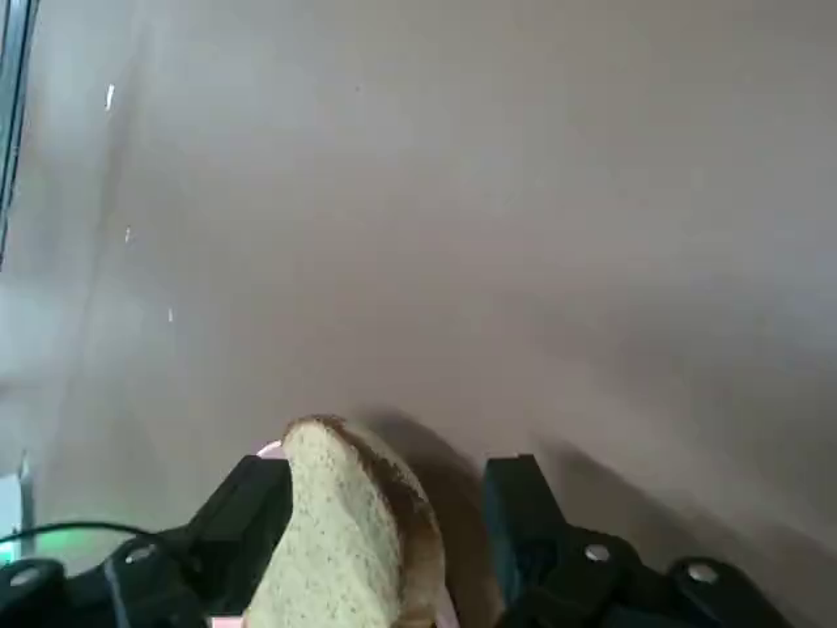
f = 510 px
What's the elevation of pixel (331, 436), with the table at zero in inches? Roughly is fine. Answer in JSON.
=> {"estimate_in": 2}
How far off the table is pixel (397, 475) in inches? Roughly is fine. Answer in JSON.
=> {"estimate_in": 2}
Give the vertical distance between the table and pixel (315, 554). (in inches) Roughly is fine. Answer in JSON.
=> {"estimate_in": 2}
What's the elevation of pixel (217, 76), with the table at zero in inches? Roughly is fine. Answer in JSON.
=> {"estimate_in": 0}
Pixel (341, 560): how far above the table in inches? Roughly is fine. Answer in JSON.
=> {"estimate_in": 2}
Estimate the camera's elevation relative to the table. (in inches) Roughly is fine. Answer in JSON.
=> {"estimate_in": 7}
